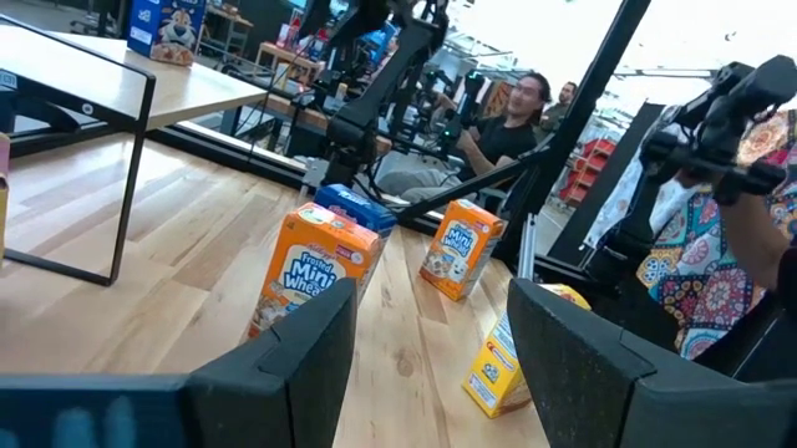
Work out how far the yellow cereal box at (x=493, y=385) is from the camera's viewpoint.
By my estimate, the yellow cereal box at (x=493, y=385) is 37.3 cm from the camera.
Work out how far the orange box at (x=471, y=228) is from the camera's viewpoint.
By my estimate, the orange box at (x=471, y=228) is 55.2 cm from the camera.
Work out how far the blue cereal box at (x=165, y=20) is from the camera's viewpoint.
By my estimate, the blue cereal box at (x=165, y=20) is 51.4 cm from the camera.
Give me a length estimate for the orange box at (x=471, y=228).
A ruler laid along the orange box at (x=471, y=228) would read about 13.1 cm.
